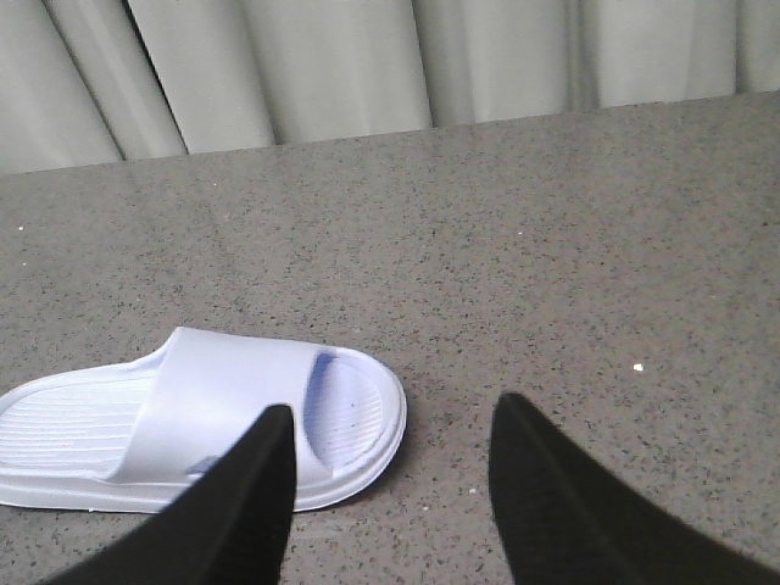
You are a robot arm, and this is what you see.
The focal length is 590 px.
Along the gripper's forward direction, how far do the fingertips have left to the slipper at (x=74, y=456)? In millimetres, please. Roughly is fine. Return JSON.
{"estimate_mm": 166}

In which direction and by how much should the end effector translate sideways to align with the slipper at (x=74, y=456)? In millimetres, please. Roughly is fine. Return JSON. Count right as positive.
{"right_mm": -165}

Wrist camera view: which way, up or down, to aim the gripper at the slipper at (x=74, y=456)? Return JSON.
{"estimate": "down"}

